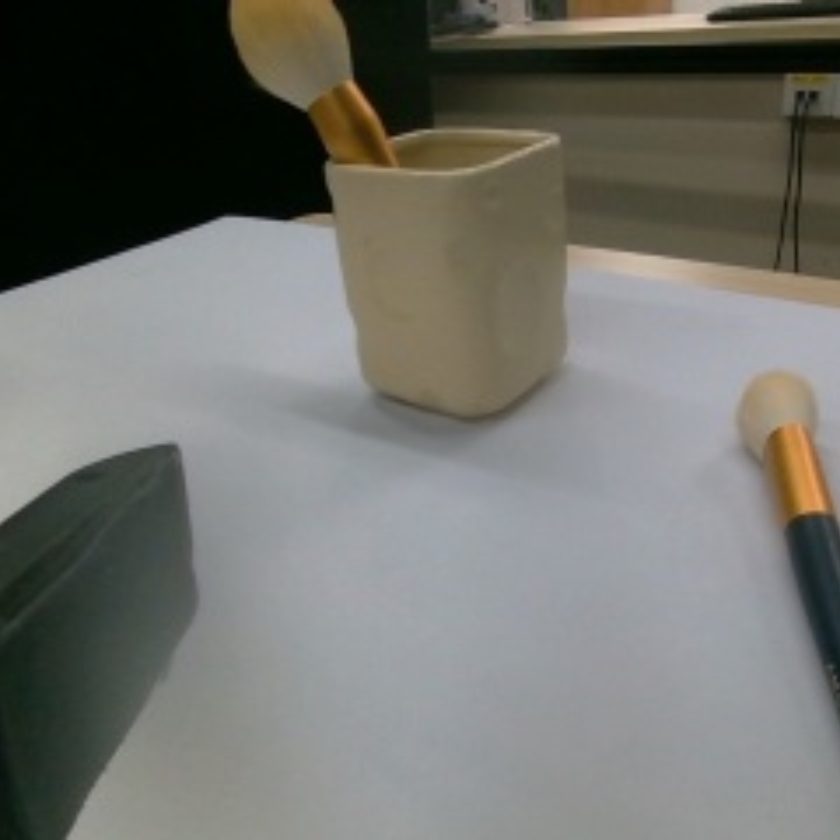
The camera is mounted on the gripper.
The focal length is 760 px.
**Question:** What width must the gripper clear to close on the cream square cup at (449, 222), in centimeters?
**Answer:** Approximately 9.5cm

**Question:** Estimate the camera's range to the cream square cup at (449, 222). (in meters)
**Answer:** Approximately 0.285m

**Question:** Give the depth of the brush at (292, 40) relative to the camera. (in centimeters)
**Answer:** Approximately 28.2cm

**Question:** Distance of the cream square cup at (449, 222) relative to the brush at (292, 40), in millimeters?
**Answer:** Approximately 90mm

